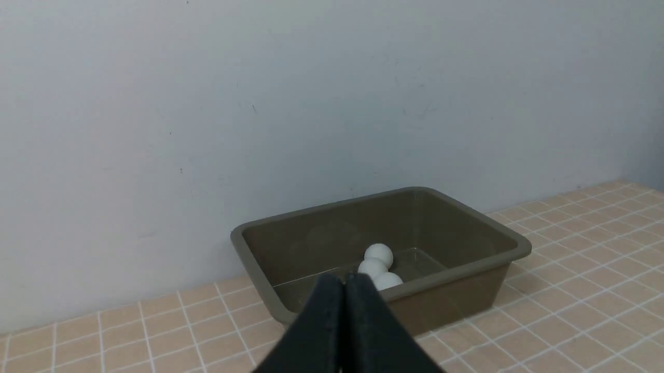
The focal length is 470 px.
the surface at column 302, row 335 / the surface at column 599, row 55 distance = 0.893 meters
depth at the surface at column 1, row 47 = 0.464 meters
depth reading for the surface at column 302, row 335 = 0.085 meters
which nearer the surface at column 132, row 295 vs the surface at column 6, row 166 = the surface at column 6, row 166
viewer distance to the surface at column 24, row 141 = 0.501 meters
depth reading for the surface at column 287, row 276 = 0.627 meters
